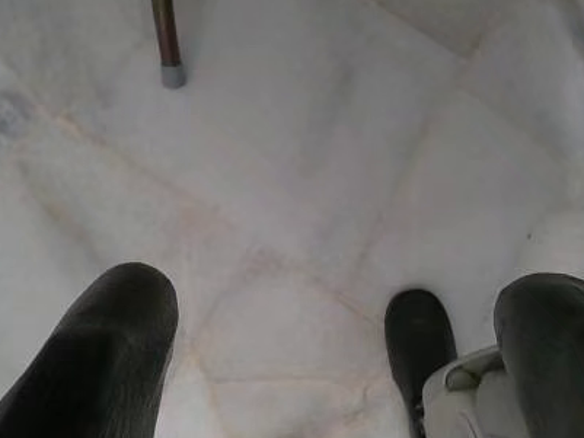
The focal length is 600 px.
Judging by eye, the pale marble floor @ (309, 137) is 65 centimeters from the camera.
From where the picture was taken, the surface at (559, 253) is about 61 centimeters away.
The camera is separated from the surface at (535, 405) by 9 centimeters.
